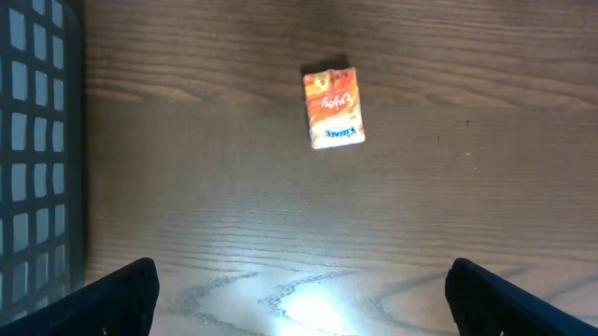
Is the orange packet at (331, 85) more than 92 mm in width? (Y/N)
N.
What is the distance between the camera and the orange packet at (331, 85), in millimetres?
Approximately 295 mm.
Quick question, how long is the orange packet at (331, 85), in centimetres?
Approximately 7.5 cm.
